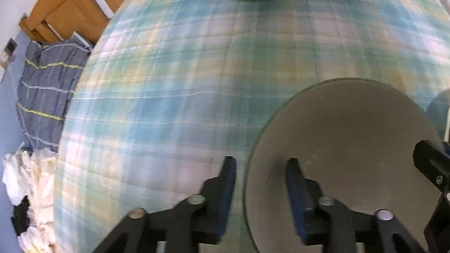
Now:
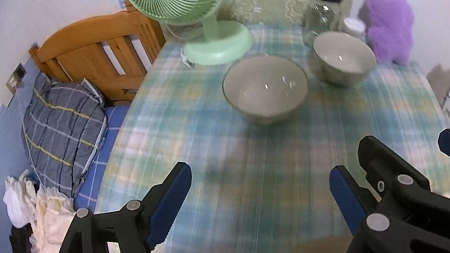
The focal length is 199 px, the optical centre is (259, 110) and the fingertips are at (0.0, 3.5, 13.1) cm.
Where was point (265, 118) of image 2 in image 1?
out of view
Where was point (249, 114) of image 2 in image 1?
out of view
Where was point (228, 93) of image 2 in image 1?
out of view
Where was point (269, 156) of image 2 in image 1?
[260, 24]
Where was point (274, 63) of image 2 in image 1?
out of view
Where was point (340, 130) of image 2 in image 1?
[343, 7]
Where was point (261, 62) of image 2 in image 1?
out of view
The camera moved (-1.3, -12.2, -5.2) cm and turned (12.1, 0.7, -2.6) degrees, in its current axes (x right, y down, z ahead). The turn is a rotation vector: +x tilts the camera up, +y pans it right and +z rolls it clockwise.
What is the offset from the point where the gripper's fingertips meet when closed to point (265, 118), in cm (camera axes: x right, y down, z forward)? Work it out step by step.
Match in image 1: out of view, so can't triangulate
Depth by eye ≈ 25.8 cm
Right of the camera ≈ 0.7 cm
Down from the camera ≈ 0.9 cm
From the fingertips = (right, down, depth) − fingertips = (0.7, 0.9, 25.8) − (0.0, 3.5, 13.1) = (0.7, -2.6, 12.7) cm
Between the fingers? no
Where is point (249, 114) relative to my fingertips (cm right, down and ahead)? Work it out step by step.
Match in image 1: out of view, so can't triangulate
Depth by eye ≈ 25.7 cm
Right of the camera = (x − centre x) × depth / focal length = (249 − 259) × 25.7 / 199 = -1.3 cm
Down from the camera = (y − centre y) × depth / focal length = (114 − 110) × 25.7 / 199 = 0.5 cm
From the fingertips = (right, down, depth) − fingertips = (-1.3, 0.5, 25.7) − (0.0, 3.5, 13.1) = (-1.3, -3.0, 12.6) cm
Between the fingers? no
